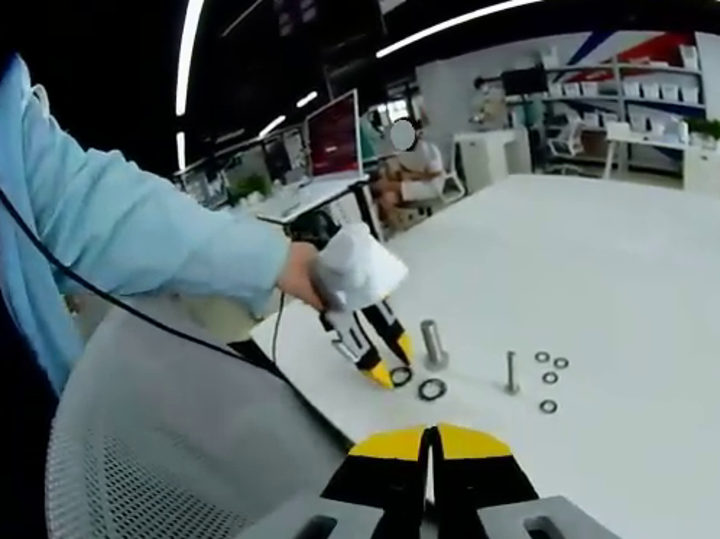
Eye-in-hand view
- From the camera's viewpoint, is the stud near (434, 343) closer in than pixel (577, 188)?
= yes
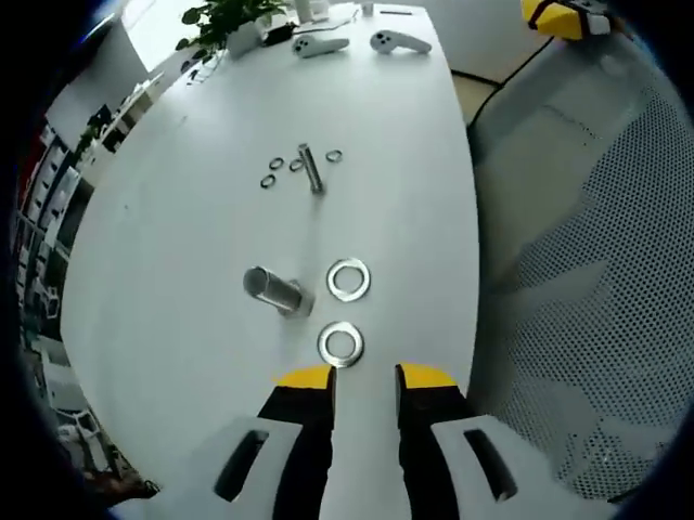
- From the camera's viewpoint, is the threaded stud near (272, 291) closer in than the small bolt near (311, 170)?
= yes
